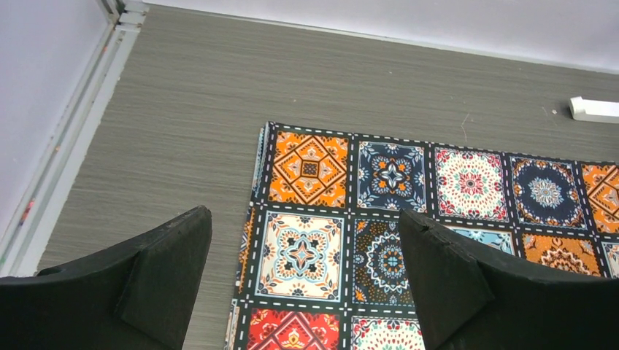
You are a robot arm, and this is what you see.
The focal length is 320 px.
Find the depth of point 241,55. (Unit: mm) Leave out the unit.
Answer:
517
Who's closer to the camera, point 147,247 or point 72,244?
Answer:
point 147,247
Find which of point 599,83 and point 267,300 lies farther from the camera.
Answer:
point 599,83
